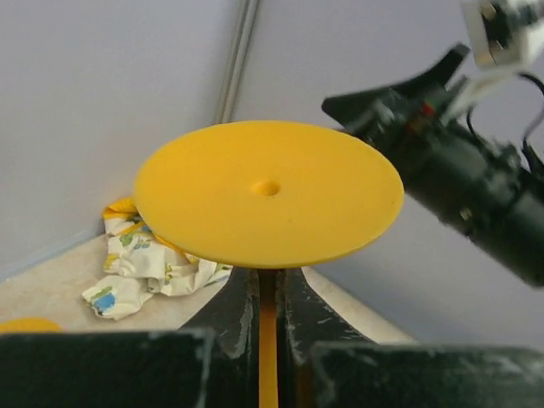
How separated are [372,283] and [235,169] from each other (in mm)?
795

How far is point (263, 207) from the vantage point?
0.342 feet

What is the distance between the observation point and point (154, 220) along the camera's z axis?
9.9 centimetres

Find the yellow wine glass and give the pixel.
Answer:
(266, 192)

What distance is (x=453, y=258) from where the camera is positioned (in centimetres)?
74.4

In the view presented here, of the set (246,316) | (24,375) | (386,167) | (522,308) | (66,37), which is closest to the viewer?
(24,375)

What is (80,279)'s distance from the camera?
685mm

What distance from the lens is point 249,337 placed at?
0.247 feet

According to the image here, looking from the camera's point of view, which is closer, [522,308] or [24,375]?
[24,375]

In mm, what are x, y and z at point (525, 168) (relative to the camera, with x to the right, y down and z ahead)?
(152, -21, 243)

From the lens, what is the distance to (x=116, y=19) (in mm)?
598

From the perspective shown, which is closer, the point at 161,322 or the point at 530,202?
the point at 530,202

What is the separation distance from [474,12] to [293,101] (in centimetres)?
63.2

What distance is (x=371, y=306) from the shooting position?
0.834m

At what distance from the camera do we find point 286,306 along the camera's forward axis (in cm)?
9.4

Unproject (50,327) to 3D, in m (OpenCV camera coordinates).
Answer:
(-0.181, 0.101, 0.329)

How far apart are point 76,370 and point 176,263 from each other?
71.2 centimetres

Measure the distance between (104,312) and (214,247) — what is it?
596mm
